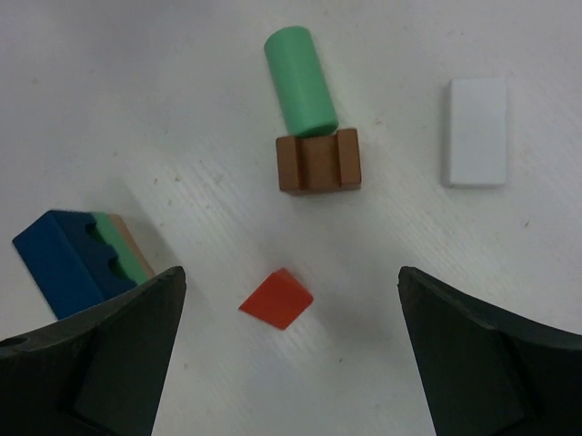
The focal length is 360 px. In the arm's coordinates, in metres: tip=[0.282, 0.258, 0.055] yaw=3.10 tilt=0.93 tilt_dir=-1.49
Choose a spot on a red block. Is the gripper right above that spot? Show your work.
Red block: at (279, 300)
Spot straight below the gripper: (314, 257)
Error right in the picture ≈ -0.019 m
Error up in the picture ≈ -0.025 m
Picture right, in the arm's axes = (cos(yaw), sin(yaw)) = (cos(3.10), sin(3.10)) = (-0.999, 0.042)
Picture up, in the arm's axes = (-sin(yaw), cos(yaw)) = (-0.042, -0.999)
Move = error right × picture right + error up × picture up = -0.019 × (-0.999, 0.042) + (-0.025) × (-0.042, -0.999) = (0.020, 0.024) m
Goal = tip + move = (0.282, 0.258) + (0.020, 0.024) = (0.302, 0.282) m
Distance to move = √(0.020² + 0.024²) = 0.031 m
Lined up (within 0.02 m)? 0.031 ≥ 0.02, so no
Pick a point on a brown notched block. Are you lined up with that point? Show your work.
Brown notched block: at (322, 163)
Spot straight below the gripper: (314, 257)
Error right in the picture ≈ 0.007 m
Error up in the picture ≈ 0.052 m
Picture right, in the arm's axes = (cos(yaw), sin(yaw)) = (cos(3.10), sin(3.10)) = (-0.999, 0.042)
Picture up, in the arm's axes = (-sin(yaw), cos(yaw)) = (-0.042, -0.999)
Move = error right × picture right + error up × picture up = 0.007 × (-0.999, 0.042) + 0.052 × (-0.042, -0.999) = (-0.009, -0.052) m
Goal = tip + move = (0.282, 0.258) + (-0.009, -0.052) = (0.273, 0.206) m
Distance to move = √((-0.009)² + (-0.052)²) = 0.053 m
Lined up (within 0.02 m)? 0.053 ≥ 0.02, so no
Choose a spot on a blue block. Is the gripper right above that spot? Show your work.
Blue block: at (67, 262)
Spot straight below the gripper: (314, 257)
Error right in the picture ≈ -0.120 m
Error up in the picture ≈ -0.002 m
Picture right, in the arm's axes = (cos(yaw), sin(yaw)) = (cos(3.10), sin(3.10)) = (-0.999, 0.042)
Picture up, in the arm's axes = (-sin(yaw), cos(yaw)) = (-0.042, -0.999)
Move = error right × picture right + error up × picture up = -0.120 × (-0.999, 0.042) + (-0.002) × (-0.042, -0.999) = (0.120, -0.003) m
Goal = tip + move = (0.282, 0.258) + (0.120, -0.003) = (0.402, 0.255) m
Distance to move = √(0.120² + (-0.003)²) = 0.120 m
Lined up (within 0.02 m)? 0.120 ≥ 0.02, so no
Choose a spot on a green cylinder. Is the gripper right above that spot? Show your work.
Green cylinder: at (304, 95)
Spot straight below the gripper: (314, 257)
Error right in the picture ≈ -0.003 m
Error up in the picture ≈ 0.090 m
Picture right, in the arm's axes = (cos(yaw), sin(yaw)) = (cos(3.10), sin(3.10)) = (-0.999, 0.042)
Picture up, in the arm's axes = (-sin(yaw), cos(yaw)) = (-0.042, -0.999)
Move = error right × picture right + error up × picture up = -0.003 × (-0.999, 0.042) + 0.090 × (-0.042, -0.999) = (-0.001, -0.090) m
Goal = tip + move = (0.282, 0.258) + (-0.001, -0.090) = (0.281, 0.168) m
Distance to move = √((-0.001)² + (-0.090)²) = 0.090 m
Lined up (within 0.02 m)? 0.090 ≥ 0.02, so no
